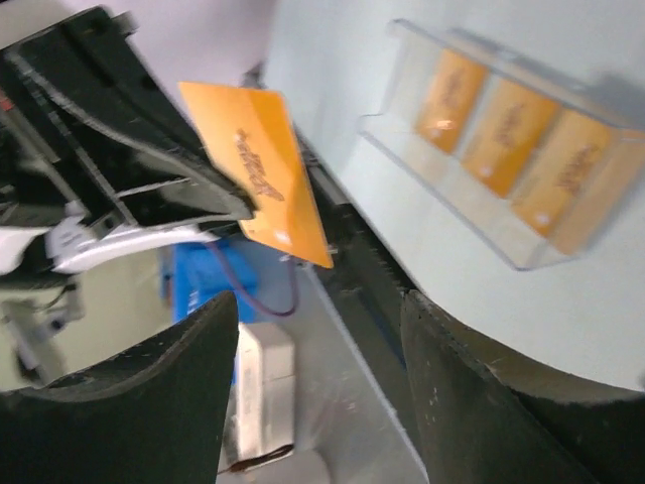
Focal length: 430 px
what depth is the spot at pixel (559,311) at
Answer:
30.4 centimetres
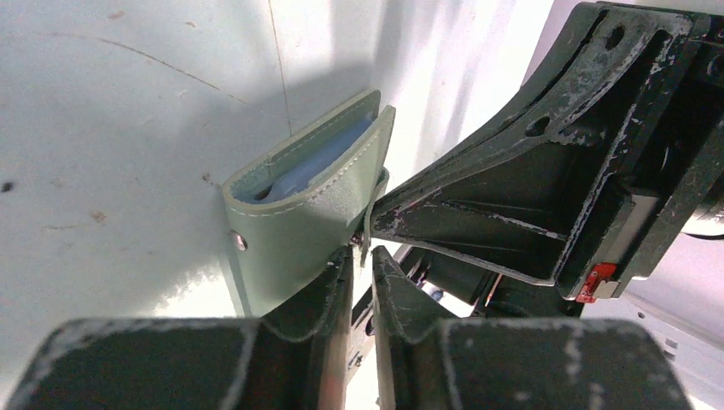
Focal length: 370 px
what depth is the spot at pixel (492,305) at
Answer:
32.7 centimetres
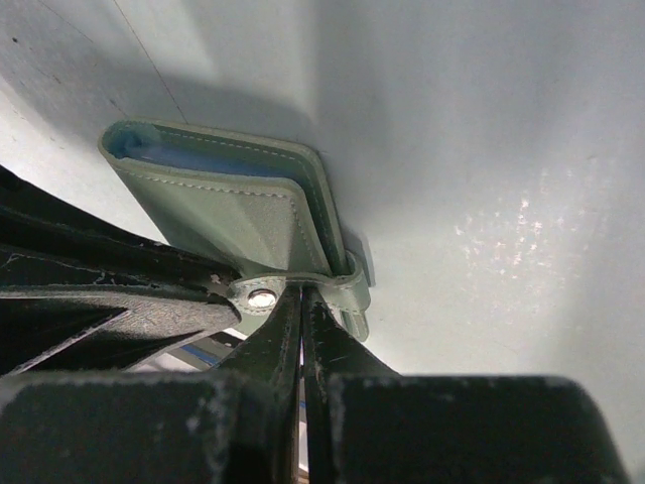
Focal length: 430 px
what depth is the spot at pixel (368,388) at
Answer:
3.4 centimetres
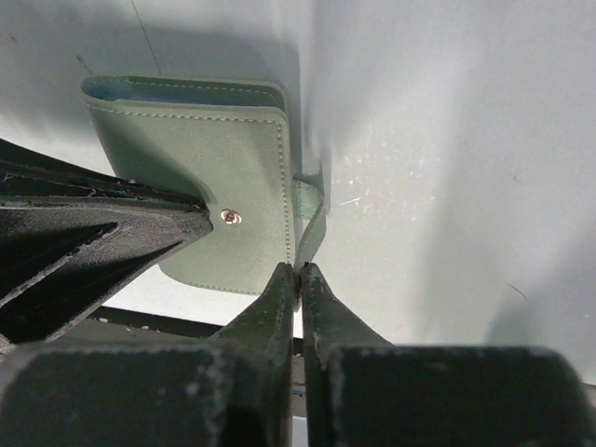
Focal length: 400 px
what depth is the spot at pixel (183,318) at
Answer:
27.8 centimetres
